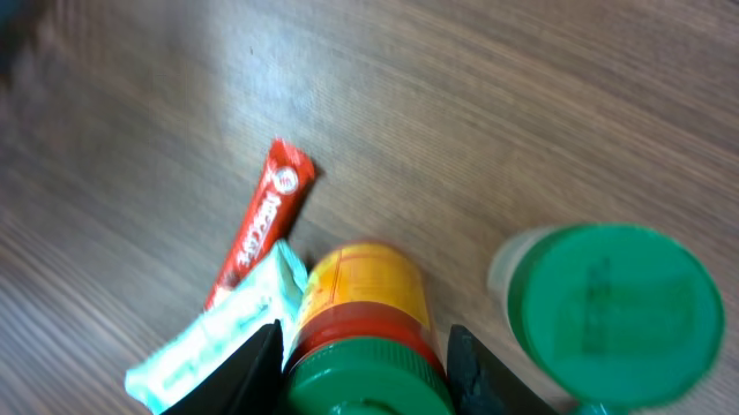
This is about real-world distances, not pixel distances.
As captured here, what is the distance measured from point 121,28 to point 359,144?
0.206 metres

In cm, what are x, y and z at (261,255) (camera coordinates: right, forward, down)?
(-6.5, 23.5, 3.1)

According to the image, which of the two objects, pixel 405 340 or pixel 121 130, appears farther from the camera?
pixel 121 130

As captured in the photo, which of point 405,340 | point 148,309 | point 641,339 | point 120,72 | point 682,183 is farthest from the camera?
point 120,72

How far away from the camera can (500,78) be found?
0.229 meters

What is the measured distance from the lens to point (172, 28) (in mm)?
271

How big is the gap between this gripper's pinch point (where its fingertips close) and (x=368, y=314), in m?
0.009

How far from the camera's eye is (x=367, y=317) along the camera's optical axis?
0.099 metres

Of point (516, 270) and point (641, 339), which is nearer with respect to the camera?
point (641, 339)

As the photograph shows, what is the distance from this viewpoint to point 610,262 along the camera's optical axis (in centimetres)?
13.3

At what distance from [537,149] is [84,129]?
31.6cm

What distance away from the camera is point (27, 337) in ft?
0.882

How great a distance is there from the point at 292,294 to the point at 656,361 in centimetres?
16.4

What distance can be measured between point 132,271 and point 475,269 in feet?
0.756

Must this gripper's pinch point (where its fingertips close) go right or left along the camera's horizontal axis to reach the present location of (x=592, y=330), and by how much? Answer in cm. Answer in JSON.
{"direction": "right", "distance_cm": 8.1}

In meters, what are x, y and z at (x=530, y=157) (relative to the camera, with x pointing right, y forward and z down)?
(0.098, 0.222, -0.029)

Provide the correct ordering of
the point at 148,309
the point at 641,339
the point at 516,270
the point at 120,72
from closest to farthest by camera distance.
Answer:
the point at 641,339
the point at 516,270
the point at 148,309
the point at 120,72

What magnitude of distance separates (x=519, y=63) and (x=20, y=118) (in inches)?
14.38

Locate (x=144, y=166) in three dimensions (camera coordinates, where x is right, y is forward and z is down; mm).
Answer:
(-157, 264, -28)

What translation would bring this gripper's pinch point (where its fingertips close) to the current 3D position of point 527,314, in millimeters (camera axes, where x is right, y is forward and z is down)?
(59, 42, 5)

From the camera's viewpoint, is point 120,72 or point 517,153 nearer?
point 517,153

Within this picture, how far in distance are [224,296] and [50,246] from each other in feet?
0.496

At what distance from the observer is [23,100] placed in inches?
11.29

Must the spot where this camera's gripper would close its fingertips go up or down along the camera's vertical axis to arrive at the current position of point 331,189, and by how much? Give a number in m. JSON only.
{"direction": "up", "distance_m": 0.046}

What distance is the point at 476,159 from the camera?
22.7 cm

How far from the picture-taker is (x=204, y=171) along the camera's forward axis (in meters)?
0.256

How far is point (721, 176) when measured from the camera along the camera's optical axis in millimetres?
205
